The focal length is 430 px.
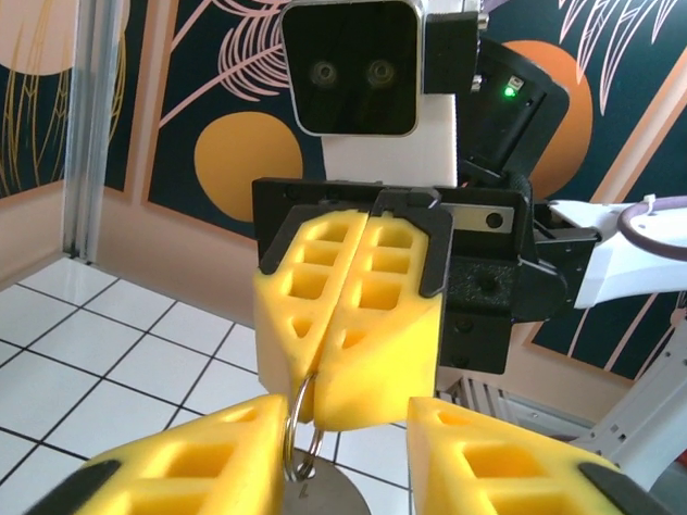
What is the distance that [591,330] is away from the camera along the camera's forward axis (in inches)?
28.52

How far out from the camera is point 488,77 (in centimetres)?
19.9

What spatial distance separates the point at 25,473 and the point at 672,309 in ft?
2.932

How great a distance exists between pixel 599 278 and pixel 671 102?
0.481 meters

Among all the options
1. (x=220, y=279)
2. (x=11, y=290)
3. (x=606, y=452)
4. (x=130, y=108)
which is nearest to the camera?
(x=606, y=452)

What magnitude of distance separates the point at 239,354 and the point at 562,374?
0.559 meters

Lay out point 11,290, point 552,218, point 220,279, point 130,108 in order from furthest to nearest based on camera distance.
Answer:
point 220,279 → point 130,108 → point 11,290 → point 552,218

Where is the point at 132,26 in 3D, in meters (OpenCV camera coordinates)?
(-0.305, -0.333, 0.614)

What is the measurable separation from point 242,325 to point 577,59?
61.8cm

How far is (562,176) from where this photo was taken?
0.633 meters

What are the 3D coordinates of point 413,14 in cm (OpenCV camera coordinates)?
(2.0, -6.9, 12.2)

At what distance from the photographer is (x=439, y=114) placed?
5.74 inches

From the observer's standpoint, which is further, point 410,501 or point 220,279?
point 220,279

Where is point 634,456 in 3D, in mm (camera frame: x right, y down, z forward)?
(267, 183, 391)

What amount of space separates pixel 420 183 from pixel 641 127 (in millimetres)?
595

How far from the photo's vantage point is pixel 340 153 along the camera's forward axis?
0.536 feet

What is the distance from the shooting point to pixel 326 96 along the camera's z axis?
143mm

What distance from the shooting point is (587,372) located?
2.465ft

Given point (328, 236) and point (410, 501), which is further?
point (410, 501)

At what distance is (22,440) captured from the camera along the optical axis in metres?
0.420

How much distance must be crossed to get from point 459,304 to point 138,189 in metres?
0.689

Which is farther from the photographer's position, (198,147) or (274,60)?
(198,147)

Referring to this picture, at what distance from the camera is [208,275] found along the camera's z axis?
0.759 metres
